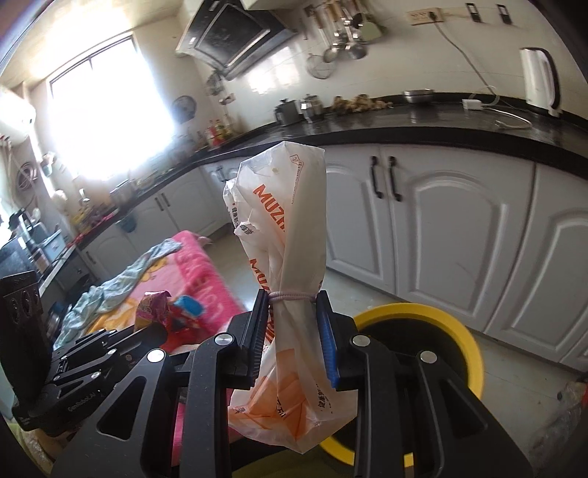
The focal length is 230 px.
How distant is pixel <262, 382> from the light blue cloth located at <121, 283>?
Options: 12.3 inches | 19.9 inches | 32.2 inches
32.2 inches
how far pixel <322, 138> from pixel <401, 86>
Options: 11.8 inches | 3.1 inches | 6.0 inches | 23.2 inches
23.2 inches
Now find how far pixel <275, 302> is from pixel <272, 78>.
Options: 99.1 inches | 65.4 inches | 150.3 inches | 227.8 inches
65.4 inches
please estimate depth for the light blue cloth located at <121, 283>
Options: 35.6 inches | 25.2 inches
25.2 inches
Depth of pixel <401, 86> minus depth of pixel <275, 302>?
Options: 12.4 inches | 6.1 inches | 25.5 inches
25.5 inches
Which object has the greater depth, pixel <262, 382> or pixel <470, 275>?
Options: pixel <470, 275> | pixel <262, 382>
pixel <470, 275>
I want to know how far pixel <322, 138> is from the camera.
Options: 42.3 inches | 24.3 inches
24.3 inches
